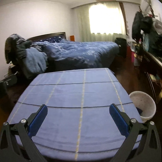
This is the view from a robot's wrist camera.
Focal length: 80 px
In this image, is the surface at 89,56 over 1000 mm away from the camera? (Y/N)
N
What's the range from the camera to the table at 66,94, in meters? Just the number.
0.346
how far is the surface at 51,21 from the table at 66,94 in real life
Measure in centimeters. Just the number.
299.9
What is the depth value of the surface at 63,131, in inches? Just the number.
7.6
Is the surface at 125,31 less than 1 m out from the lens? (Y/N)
N
